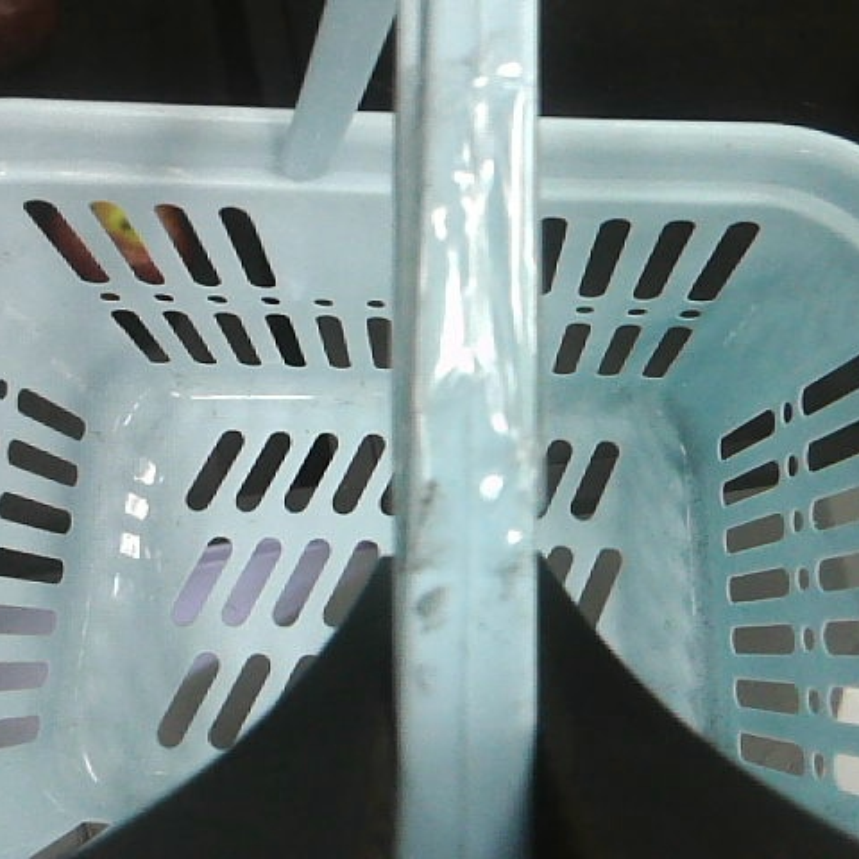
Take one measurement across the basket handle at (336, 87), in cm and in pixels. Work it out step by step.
True span ≈ 1.1 cm
Opposite edges: (305, 78), (361, 95)
Span in pixels = √((361 - 305)² + (95 - 78)²) = 59 px
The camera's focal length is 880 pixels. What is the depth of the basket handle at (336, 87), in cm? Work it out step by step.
Depth = focal length × true span / span in pixels = 880 × 1.1 / 59 = 16.4 cm
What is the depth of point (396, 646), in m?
0.08
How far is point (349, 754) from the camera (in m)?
0.07
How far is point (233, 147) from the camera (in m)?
0.21
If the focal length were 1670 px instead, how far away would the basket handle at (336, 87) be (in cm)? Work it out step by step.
Depth = focal length × true span / span in pixels = 1670 × 1.1 / 59 = 31.1 cm
